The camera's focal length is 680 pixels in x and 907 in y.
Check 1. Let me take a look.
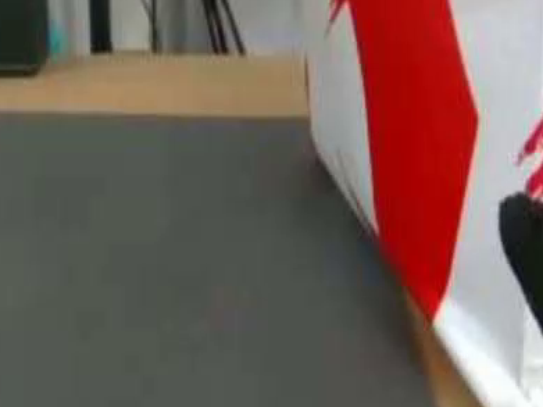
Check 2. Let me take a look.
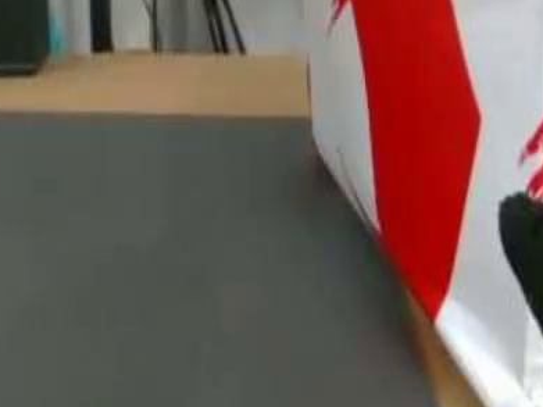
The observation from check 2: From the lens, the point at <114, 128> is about 54.2 centimeters away.
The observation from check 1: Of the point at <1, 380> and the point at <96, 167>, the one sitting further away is the point at <96, 167>.
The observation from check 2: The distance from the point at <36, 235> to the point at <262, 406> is 17.7 centimeters.
